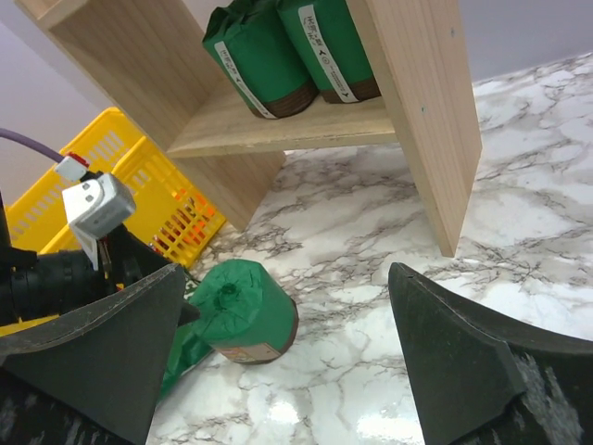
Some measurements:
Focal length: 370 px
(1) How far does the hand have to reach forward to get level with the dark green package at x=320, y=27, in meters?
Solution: 0.263 m ahead.
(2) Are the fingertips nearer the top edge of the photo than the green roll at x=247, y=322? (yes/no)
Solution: Yes.
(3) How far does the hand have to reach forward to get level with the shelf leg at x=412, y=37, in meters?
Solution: 0.238 m ahead.
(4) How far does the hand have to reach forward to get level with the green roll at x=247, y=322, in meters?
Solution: 0.105 m ahead.
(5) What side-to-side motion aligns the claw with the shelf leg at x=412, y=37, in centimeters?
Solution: Maybe 10.5 cm to the right.
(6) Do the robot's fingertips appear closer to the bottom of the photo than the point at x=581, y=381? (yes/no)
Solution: No.
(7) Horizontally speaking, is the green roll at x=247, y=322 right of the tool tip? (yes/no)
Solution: no
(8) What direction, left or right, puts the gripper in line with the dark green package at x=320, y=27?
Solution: Confirmed: right.
